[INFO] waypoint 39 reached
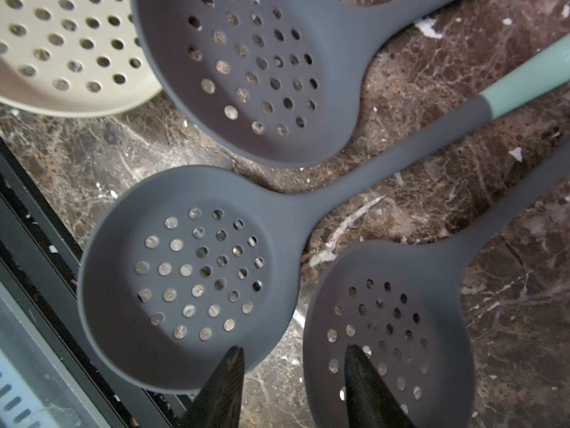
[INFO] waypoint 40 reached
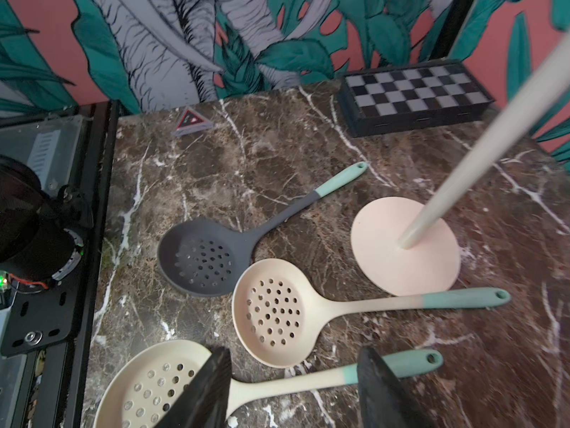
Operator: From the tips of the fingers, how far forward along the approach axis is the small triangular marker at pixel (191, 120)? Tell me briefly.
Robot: I'd say 39.4 cm.
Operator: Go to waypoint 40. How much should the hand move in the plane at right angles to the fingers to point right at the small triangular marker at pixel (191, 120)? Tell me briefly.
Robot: About 18.4 cm to the left and 4.5 cm up.
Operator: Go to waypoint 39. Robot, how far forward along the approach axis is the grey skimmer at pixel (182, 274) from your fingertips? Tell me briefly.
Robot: 3.9 cm more.
